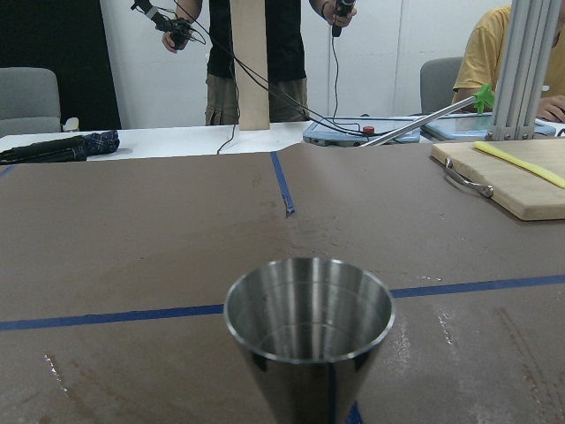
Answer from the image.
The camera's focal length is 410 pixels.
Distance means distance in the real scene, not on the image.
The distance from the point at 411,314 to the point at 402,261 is 0.071 meters.
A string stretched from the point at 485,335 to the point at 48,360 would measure 0.280 meters.
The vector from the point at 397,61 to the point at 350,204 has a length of 2.295 meters.
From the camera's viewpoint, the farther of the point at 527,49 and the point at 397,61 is the point at 397,61.
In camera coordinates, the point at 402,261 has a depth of 0.352 meters.
